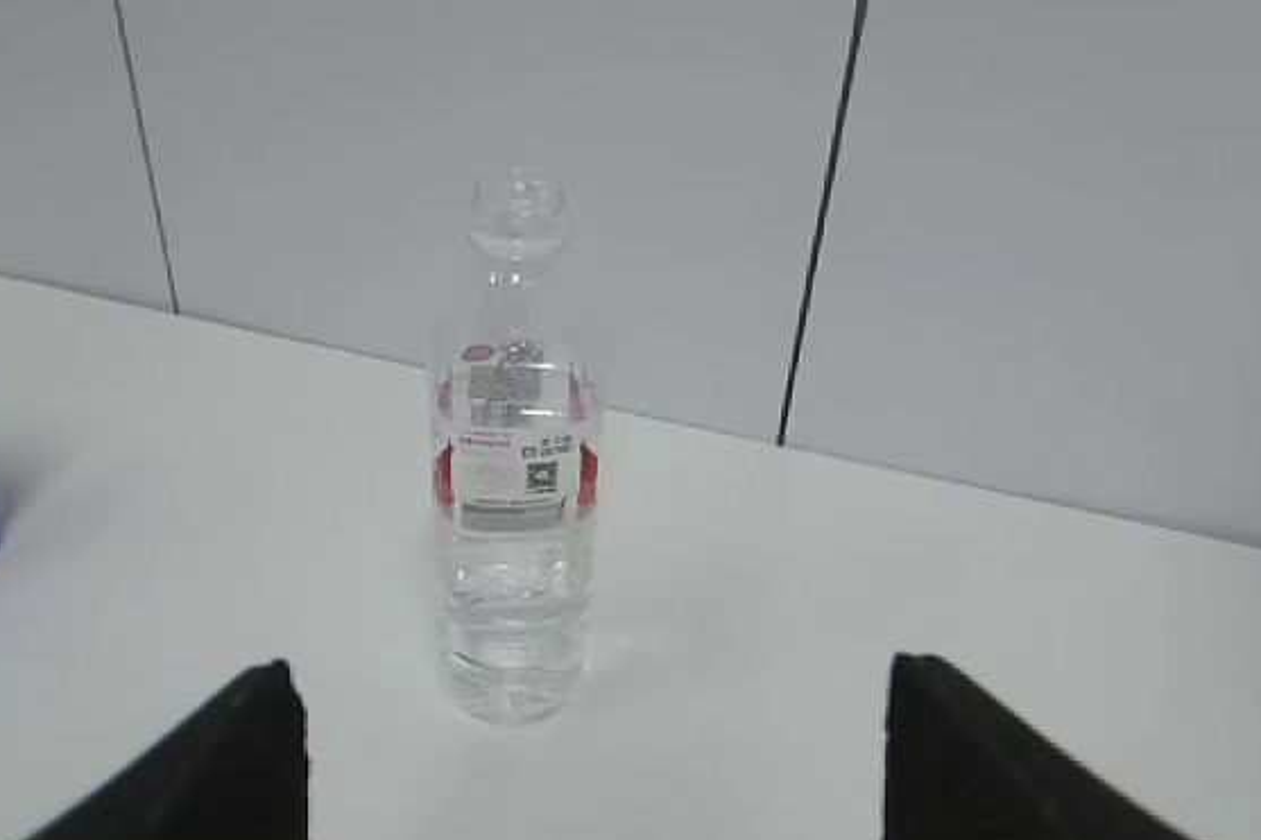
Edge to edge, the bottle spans 5.6 centimeters.
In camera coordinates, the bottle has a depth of 38.7 centimeters.
